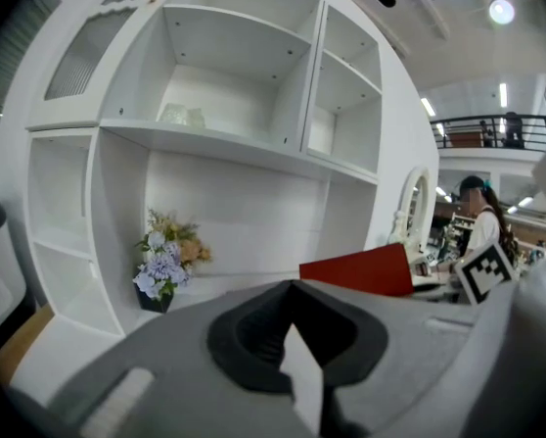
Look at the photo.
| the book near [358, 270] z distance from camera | 0.233 meters |
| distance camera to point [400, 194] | 0.847 meters |
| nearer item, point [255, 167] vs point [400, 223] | point [255, 167] |
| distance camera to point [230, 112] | 0.411 meters |
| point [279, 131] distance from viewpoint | 0.372 meters |
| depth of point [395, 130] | 0.693 meters |
